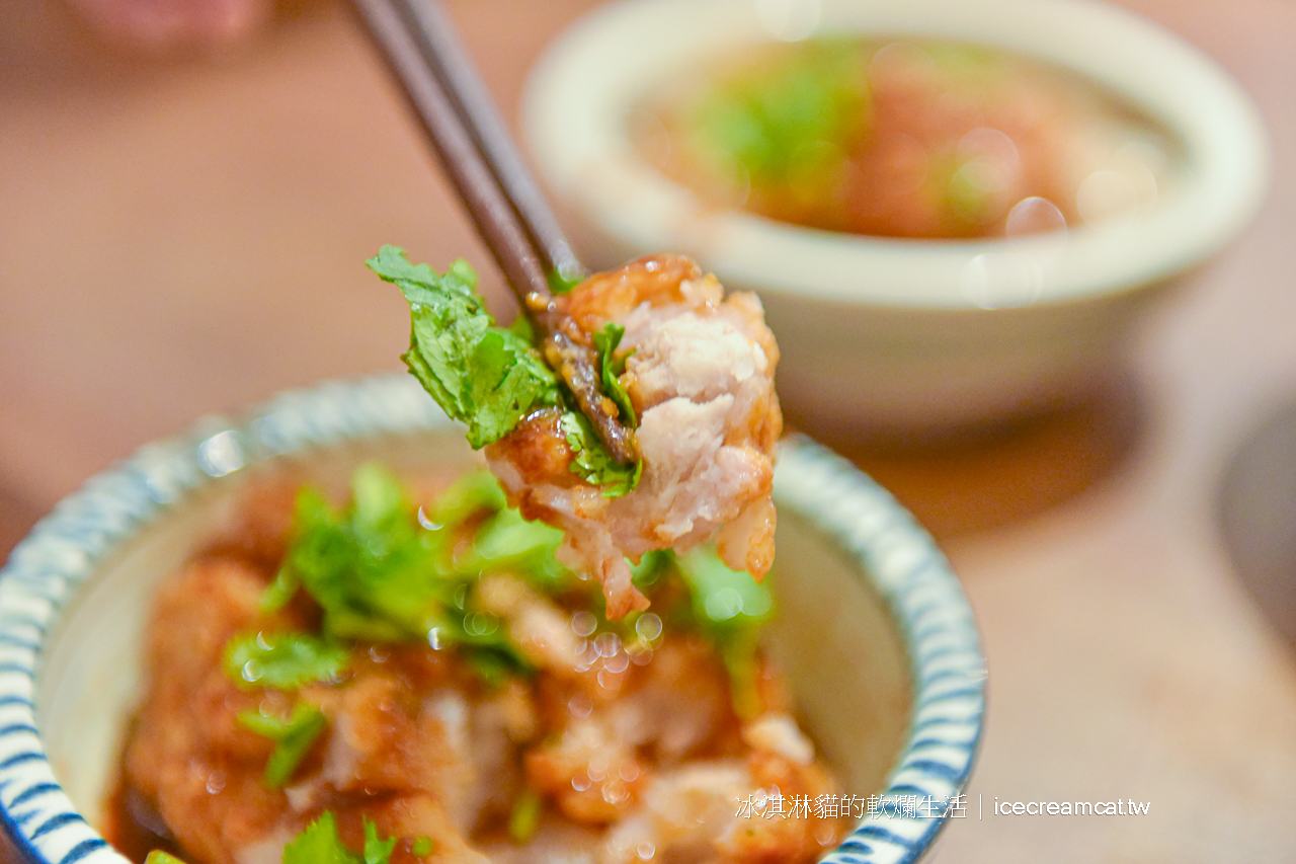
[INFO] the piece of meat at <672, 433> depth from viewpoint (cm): 16
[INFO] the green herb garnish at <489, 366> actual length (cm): 4
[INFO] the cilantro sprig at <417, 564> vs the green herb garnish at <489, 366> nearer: green herb garnish
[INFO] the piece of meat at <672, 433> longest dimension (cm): 4
